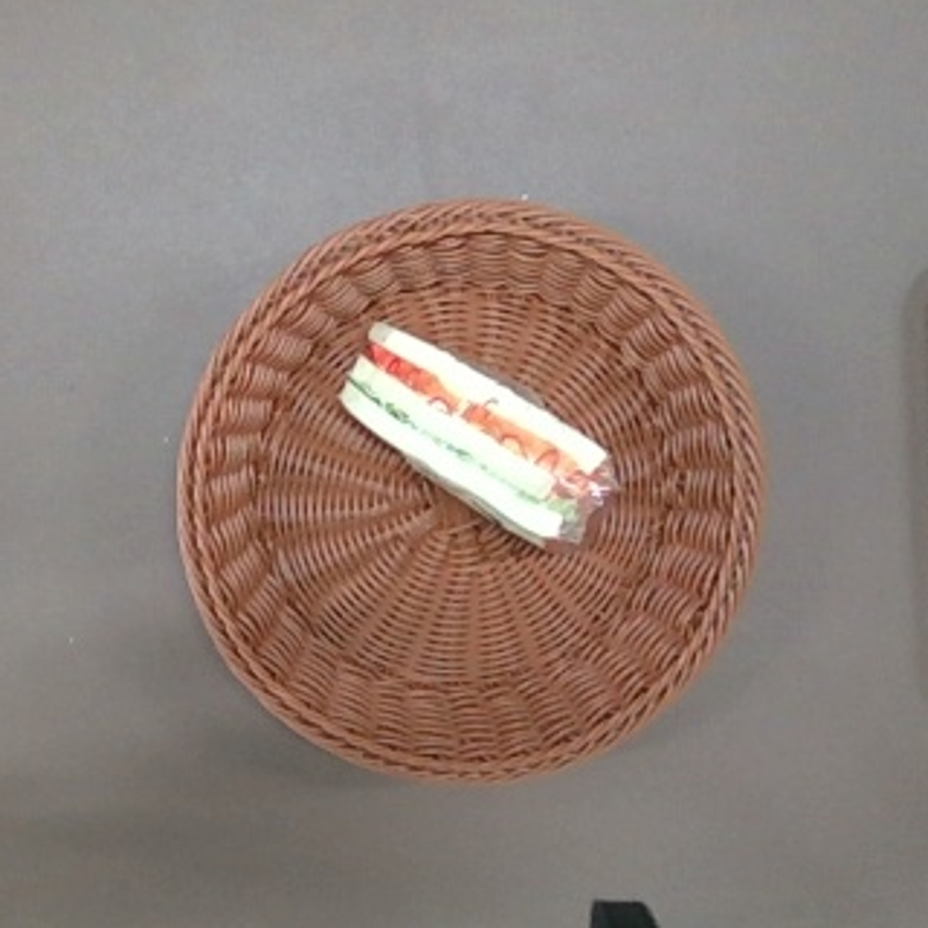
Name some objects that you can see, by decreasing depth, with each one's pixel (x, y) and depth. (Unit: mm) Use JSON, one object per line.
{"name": "brown wicker basket", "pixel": [395, 627], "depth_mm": 617}
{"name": "packaged bread", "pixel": [456, 424], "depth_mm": 519}

